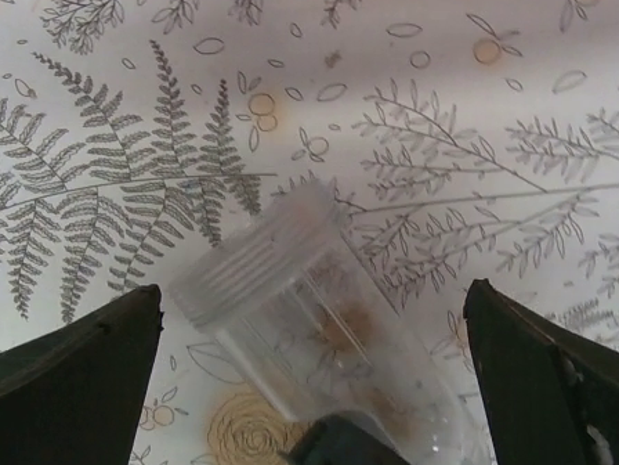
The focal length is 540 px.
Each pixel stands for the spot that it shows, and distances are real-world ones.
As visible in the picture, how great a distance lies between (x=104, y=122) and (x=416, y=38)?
0.372 ft

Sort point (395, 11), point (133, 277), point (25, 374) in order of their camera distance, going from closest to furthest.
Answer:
point (25, 374) → point (395, 11) → point (133, 277)

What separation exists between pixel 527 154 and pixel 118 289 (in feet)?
0.51

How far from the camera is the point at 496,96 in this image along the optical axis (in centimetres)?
18.3

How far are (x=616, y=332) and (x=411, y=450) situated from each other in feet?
0.28

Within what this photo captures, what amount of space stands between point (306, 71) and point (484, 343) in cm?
10.8

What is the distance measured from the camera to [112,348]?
0.12 metres

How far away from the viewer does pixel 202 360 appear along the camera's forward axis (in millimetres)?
204

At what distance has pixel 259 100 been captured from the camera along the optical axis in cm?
18.9

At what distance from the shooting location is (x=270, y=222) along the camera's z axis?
193 mm

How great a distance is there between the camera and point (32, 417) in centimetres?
8.4

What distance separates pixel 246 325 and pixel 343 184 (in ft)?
0.20

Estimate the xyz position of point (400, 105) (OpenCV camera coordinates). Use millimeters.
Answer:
(31, -43, 186)

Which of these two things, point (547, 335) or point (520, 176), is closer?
point (547, 335)

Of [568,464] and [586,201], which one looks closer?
[568,464]

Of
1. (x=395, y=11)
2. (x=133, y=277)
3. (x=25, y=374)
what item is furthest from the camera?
(x=133, y=277)

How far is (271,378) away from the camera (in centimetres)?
20.2

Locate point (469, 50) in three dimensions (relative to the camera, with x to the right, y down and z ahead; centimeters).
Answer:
(5.4, -6.1, 18.1)

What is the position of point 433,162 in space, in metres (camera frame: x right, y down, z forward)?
(0.043, -0.024, 0.187)

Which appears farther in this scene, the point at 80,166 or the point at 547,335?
the point at 80,166

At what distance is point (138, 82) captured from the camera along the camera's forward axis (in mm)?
192

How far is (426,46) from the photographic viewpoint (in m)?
0.18

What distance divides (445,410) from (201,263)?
105mm
